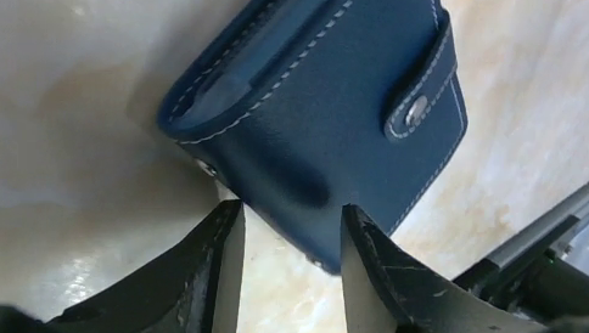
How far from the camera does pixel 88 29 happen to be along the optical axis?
9.7cm

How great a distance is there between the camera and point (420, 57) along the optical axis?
145 mm

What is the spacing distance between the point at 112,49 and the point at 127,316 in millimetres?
55

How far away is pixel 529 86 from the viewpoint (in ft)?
0.912

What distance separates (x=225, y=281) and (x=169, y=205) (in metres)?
0.034

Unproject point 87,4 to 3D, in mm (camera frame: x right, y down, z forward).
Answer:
(-38, -30, 95)

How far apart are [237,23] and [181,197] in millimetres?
48

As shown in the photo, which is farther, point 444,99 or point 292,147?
point 444,99

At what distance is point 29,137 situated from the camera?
0.328 feet

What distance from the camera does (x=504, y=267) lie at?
434mm

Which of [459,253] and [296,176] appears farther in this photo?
[459,253]

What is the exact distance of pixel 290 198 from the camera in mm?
136

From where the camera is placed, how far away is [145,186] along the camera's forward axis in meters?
0.127

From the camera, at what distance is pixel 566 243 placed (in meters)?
0.551

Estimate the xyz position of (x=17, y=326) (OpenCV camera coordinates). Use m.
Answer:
(-0.019, 0.011, 0.035)

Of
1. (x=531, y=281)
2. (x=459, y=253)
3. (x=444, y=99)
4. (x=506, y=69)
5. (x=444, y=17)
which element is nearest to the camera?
(x=444, y=17)

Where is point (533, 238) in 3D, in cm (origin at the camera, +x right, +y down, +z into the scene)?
(20.7, 6.3, 45.9)

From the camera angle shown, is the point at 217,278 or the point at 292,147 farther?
the point at 292,147

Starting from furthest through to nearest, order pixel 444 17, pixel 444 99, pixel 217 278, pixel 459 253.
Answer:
pixel 459 253, pixel 444 99, pixel 444 17, pixel 217 278

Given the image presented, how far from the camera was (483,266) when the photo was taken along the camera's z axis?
410 mm

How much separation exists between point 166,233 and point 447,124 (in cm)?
9.9

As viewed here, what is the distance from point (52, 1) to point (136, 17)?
17 millimetres

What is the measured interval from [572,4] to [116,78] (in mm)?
244
